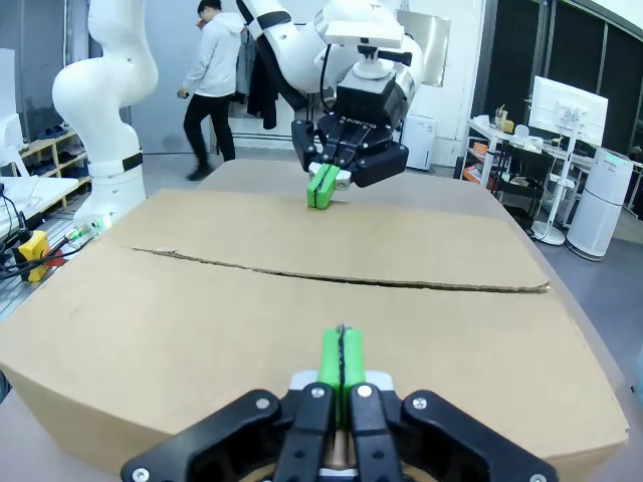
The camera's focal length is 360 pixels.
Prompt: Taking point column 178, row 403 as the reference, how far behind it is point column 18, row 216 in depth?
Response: 0.42 m.

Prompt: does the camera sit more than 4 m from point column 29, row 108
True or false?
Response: False.

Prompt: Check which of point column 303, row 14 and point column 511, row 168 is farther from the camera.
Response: Point column 303, row 14.

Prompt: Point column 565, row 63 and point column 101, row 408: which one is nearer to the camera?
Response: Point column 101, row 408.

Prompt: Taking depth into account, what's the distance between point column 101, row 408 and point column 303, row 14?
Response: 4.03 m.

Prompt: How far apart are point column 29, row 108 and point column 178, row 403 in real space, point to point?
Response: 3.44 m.

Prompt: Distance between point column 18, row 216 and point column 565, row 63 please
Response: 5.01 m.

